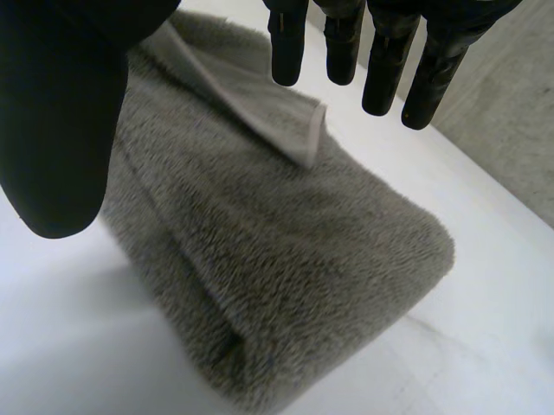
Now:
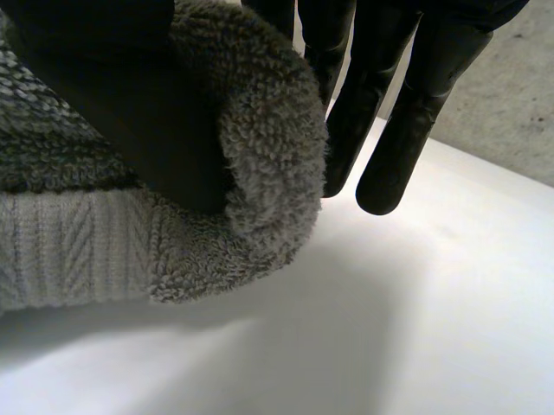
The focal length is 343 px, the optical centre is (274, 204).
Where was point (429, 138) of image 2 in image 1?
[468, 157]
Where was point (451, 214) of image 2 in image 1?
[461, 222]
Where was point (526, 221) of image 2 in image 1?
[514, 244]
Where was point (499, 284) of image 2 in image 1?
[474, 272]
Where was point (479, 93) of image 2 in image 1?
[524, 133]
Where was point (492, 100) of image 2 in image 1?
[533, 142]
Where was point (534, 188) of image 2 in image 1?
[536, 225]
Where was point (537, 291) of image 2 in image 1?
[497, 284]
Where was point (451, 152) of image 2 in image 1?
[481, 175]
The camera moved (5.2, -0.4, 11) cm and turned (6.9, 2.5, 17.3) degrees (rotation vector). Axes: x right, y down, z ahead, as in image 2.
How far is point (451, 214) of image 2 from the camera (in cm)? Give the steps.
Same point in image 1: (461, 222)
Lens distortion: small
With the camera's turn undone = (461, 222) rotated by (-6.9, -2.5, -17.3) degrees = (446, 209)
Shift in x = 446 − 451 = -5 px, too small to triangulate
Estimated depth ≈ 26.7 cm
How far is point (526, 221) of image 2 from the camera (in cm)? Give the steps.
Same point in image 1: (514, 244)
Lens distortion: small
With the camera's turn undone = (514, 244) rotated by (-6.9, -2.5, -17.3) degrees = (502, 214)
Shift in x = 502 − 526 = -24 px
Pixels from centre = 502 − 274 = 228 px
Depth = (focal length × move right − pixels from centre × move ahead) / shift = (343 × 5.2 − 228 × 11) / (-24) = (1783.6 − 2508) / (-24) = -724.4 / (-24) = 30.2 cm
